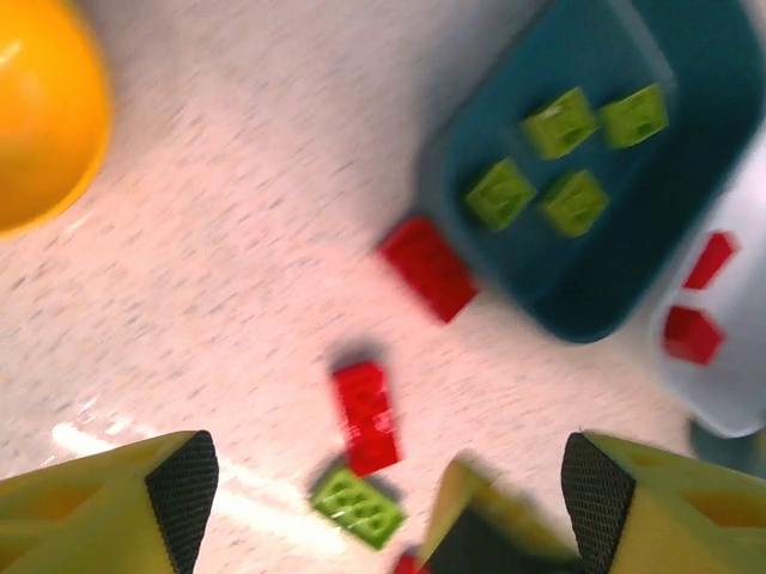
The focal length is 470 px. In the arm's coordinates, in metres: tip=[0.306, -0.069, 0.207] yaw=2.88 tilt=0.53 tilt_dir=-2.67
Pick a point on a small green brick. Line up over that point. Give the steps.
Small green brick: at (368, 514)
Where the gripper would land: (258, 305)
Offset right in the picture ≈ 0.063 m
Offset up in the picture ≈ -0.142 m
Picture right, in the arm's axes = (cos(yaw), sin(yaw)) = (cos(2.88), sin(2.88)) = (-0.966, 0.259)
Picture up, in the arm's axes = (-sin(yaw), cos(yaw)) = (-0.259, -0.966)
Move = offset right · picture right + offset up · picture up = 0.063 · (-0.966, 0.259) + (-0.142) · (-0.259, -0.966) = (-0.024, 0.153) m
Target = tip + move = (0.306, -0.069) + (-0.024, 0.153) = (0.282, 0.084) m
Length of the move = √((-0.024)² + 0.153²) = 0.155 m
Lined up already (within 0.02 m)? 0.155 ≥ 0.02, so no
